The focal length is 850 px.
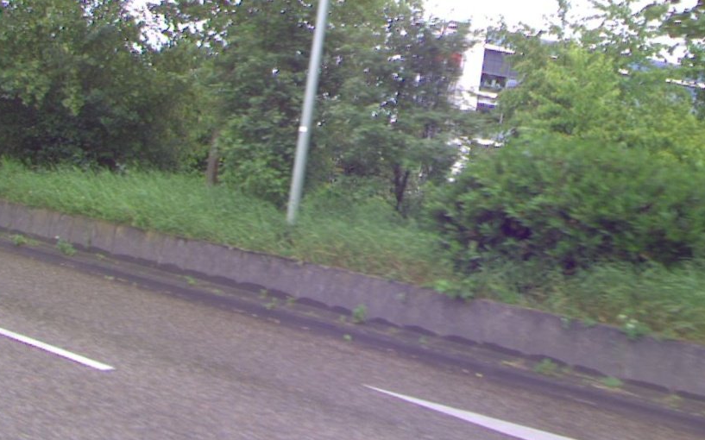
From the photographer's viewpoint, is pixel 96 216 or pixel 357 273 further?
pixel 96 216

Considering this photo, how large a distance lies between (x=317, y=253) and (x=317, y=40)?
2607mm

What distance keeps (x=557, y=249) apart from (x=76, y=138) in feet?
31.9

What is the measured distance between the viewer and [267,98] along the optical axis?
458 inches

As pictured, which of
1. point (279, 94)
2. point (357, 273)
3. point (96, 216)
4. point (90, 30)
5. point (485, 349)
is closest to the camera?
point (485, 349)

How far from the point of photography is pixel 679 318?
7.88 metres

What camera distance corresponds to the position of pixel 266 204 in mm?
11765

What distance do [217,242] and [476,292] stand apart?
3904mm

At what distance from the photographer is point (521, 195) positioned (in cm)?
913

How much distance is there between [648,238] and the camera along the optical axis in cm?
830

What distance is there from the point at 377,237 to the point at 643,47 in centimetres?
1781

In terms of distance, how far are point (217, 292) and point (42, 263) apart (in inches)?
116

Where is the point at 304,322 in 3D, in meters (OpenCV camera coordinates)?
(-0.54, 1.12, 9.80)

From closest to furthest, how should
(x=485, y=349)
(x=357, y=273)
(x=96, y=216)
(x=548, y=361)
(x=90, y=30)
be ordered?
1. (x=548, y=361)
2. (x=485, y=349)
3. (x=357, y=273)
4. (x=96, y=216)
5. (x=90, y=30)

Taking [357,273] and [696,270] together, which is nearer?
[696,270]

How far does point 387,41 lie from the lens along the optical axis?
11.9 metres

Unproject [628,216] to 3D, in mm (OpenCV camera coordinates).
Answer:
(2718, -37, 8262)

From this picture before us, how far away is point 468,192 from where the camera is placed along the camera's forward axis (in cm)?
1026

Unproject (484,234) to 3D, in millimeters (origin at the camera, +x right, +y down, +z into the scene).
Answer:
(1462, 154, 9376)

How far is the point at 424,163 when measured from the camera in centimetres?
1085

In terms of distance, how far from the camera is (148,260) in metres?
12.0

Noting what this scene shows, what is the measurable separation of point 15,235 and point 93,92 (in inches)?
104

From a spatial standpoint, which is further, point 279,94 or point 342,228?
point 279,94
